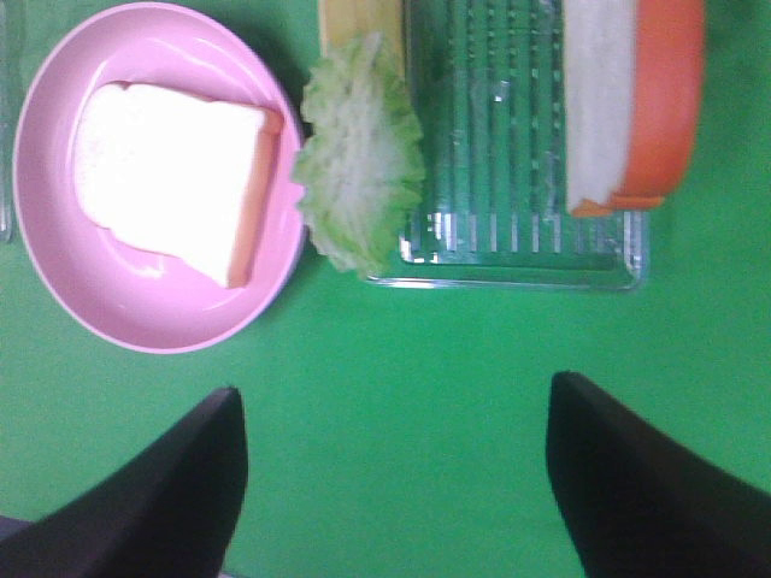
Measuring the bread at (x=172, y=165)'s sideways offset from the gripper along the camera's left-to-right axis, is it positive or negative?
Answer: negative
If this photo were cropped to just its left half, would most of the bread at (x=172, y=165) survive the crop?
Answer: yes
